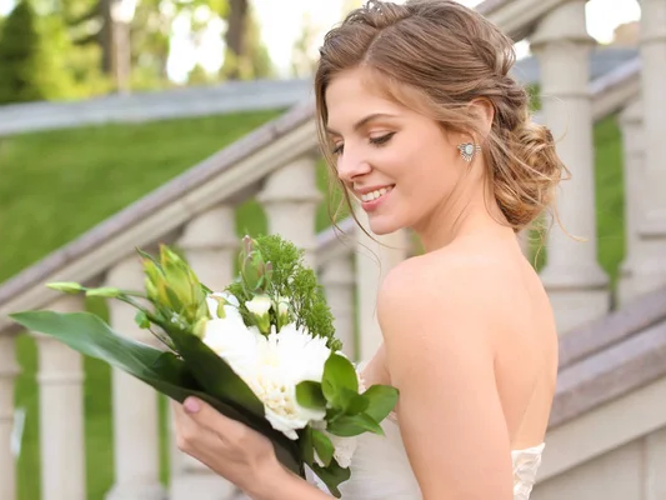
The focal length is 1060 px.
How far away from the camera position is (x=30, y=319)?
1.52 meters

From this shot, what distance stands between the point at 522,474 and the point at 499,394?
31cm

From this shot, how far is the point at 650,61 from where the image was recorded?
2.88 m

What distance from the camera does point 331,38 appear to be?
72.1 inches

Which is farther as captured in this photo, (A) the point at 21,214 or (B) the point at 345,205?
(A) the point at 21,214

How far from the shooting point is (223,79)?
3211 cm

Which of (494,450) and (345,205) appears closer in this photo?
(494,450)

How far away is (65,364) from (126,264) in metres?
0.39

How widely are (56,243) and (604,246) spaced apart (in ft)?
17.9

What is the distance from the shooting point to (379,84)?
5.69 feet

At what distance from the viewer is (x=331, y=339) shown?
1.70 m

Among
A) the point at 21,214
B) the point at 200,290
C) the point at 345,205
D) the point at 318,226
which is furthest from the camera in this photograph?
the point at 21,214

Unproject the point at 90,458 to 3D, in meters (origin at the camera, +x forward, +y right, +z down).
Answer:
(5.93, -1.36, 1.17)

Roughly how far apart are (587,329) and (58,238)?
7.63 metres

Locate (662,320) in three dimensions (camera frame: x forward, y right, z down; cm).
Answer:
(280, 87, 19)

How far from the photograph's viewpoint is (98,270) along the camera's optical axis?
10.9 ft

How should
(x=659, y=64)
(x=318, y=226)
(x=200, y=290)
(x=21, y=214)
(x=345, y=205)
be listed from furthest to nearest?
(x=21, y=214), (x=318, y=226), (x=659, y=64), (x=345, y=205), (x=200, y=290)

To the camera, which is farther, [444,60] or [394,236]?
[394,236]

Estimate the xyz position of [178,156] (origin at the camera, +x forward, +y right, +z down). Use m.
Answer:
(10.96, -1.61, -0.97)

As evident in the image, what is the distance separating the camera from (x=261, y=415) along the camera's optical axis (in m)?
1.59

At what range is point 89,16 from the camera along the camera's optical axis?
109ft

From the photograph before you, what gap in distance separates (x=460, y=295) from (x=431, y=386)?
145 millimetres

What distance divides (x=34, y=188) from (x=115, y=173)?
0.87 m
